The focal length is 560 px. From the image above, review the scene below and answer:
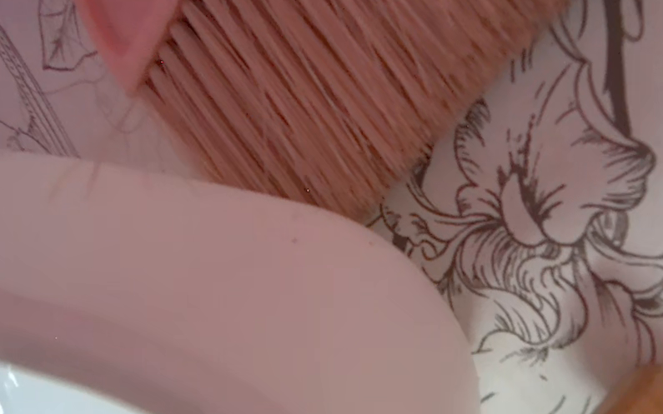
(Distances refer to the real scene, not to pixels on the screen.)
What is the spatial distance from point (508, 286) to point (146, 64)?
10.2 cm

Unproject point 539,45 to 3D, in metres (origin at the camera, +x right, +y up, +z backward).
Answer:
(0.039, 0.028, -0.101)

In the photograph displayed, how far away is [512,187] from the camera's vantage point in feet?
0.36

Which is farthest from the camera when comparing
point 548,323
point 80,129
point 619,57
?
point 80,129

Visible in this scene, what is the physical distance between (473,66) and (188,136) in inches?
3.15

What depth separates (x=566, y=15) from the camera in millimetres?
96

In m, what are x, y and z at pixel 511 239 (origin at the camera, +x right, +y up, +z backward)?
(0.039, -0.006, -0.114)

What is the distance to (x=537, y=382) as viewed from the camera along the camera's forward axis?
0.12 metres

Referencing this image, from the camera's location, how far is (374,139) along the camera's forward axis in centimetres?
11.9

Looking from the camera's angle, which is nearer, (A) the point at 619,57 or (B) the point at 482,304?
(A) the point at 619,57

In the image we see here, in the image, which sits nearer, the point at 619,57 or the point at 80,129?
the point at 619,57

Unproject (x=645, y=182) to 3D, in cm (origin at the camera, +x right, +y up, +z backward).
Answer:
(5.8, 0.4, -9.4)

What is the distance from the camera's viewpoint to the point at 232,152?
146 millimetres

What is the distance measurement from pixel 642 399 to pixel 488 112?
0.192 feet

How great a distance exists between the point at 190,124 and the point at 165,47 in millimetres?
18

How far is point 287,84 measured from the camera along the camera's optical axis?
0.13 meters

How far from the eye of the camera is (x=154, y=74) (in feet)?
0.51

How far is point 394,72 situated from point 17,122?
0.15 m

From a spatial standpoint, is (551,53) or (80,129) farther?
(80,129)

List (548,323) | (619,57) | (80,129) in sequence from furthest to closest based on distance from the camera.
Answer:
(80,129), (548,323), (619,57)

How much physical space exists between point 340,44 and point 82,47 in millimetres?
97

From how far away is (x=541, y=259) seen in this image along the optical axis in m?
0.11

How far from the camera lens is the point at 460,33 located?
4.08 inches
